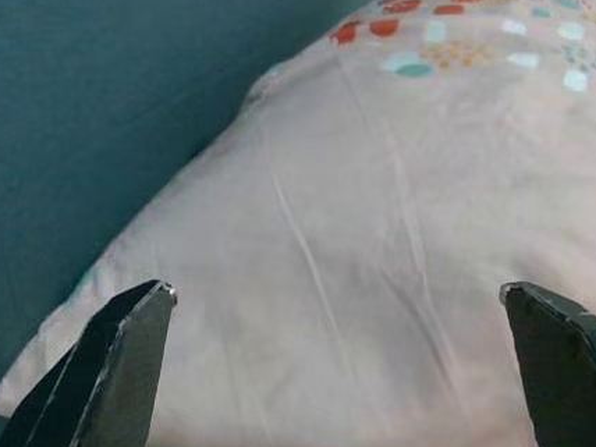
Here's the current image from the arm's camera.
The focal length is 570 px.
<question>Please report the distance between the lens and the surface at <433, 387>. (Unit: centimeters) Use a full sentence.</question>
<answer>The surface at <433, 387> appears at a camera distance of 23.9 cm.</answer>
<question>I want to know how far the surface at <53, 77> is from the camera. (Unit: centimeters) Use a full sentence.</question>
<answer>Judging by eye, the surface at <53, 77> is 36.6 cm from the camera.</answer>
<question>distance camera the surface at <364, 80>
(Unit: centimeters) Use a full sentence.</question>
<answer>The estimated depth of the surface at <364, 80> from the camera is 34.6 cm.</answer>
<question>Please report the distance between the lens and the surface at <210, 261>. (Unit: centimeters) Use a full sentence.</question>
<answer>The camera is separated from the surface at <210, 261> by 29.3 cm.</answer>
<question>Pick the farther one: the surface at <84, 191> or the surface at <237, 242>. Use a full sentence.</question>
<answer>Between the surface at <84, 191> and the surface at <237, 242>, the object deeper in the scene is the surface at <84, 191>.</answer>
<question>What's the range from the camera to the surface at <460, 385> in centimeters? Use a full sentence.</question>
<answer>From where the picture was taken, the surface at <460, 385> is about 23.6 cm away.</answer>
